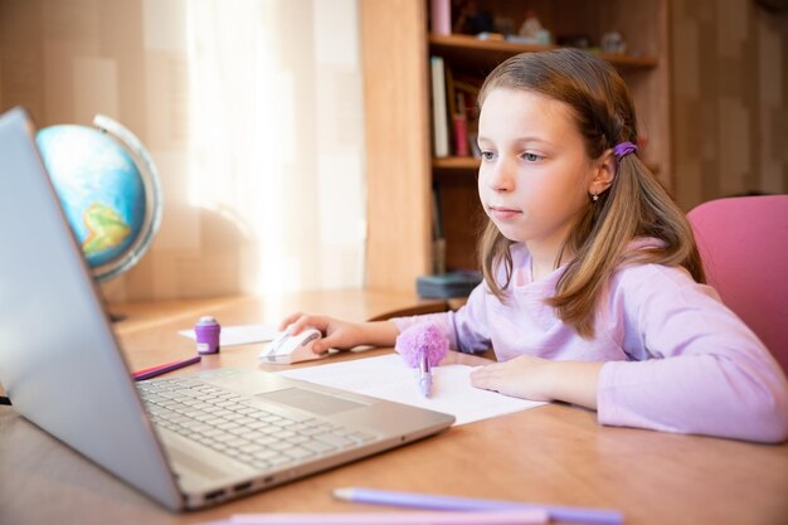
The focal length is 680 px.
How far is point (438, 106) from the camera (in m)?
1.83
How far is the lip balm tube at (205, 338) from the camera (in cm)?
105.8
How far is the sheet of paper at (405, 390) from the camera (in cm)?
81.4
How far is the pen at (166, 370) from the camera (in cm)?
90.3
